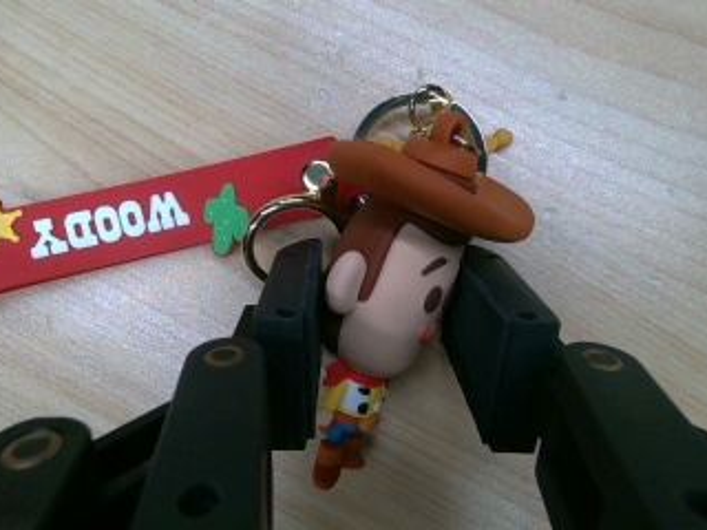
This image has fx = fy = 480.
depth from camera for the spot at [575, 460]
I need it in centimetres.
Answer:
6 centimetres.
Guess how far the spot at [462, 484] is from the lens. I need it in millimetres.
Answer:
110 millimetres.
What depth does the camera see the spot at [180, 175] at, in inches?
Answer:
4 inches.
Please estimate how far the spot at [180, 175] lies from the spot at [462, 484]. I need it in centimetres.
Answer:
9 centimetres.
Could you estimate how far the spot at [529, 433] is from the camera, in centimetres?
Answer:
8 centimetres.
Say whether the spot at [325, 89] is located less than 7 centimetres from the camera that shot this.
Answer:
Nope.
